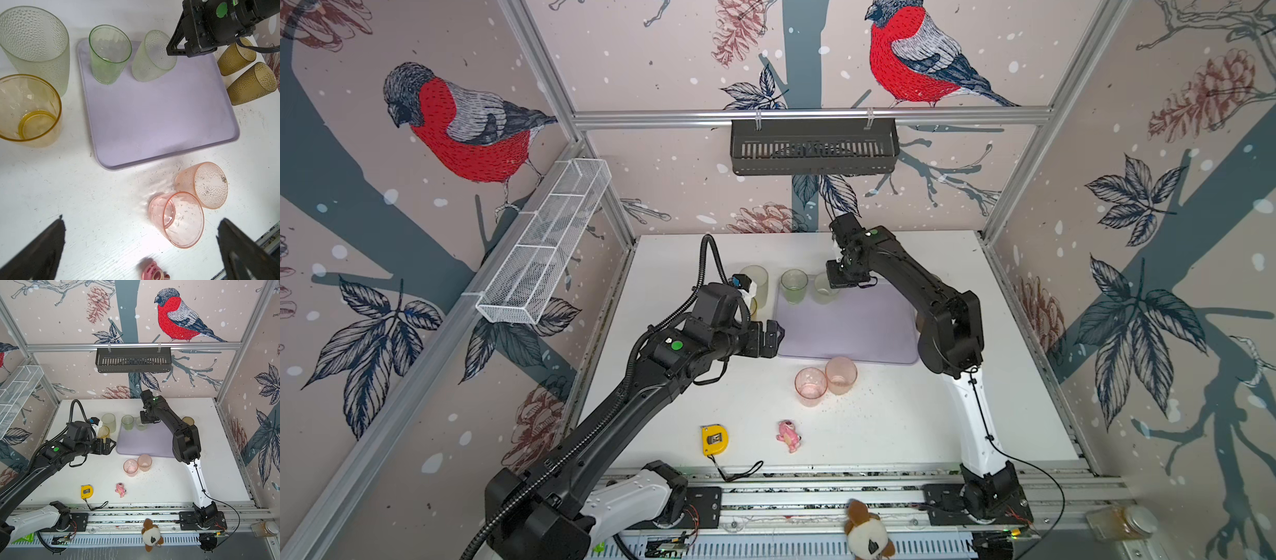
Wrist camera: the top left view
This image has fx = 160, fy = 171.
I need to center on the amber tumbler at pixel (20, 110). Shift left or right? Left.
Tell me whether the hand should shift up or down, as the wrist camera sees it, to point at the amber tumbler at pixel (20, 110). Up.
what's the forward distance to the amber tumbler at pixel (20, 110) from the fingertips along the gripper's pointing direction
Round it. About 0.18 meters.
